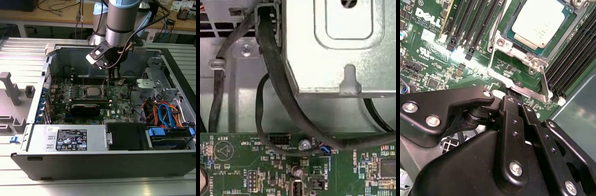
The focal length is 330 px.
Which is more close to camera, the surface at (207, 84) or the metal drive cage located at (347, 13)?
the metal drive cage located at (347, 13)
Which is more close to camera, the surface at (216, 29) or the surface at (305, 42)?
the surface at (305, 42)
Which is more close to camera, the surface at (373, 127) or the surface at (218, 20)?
the surface at (218, 20)
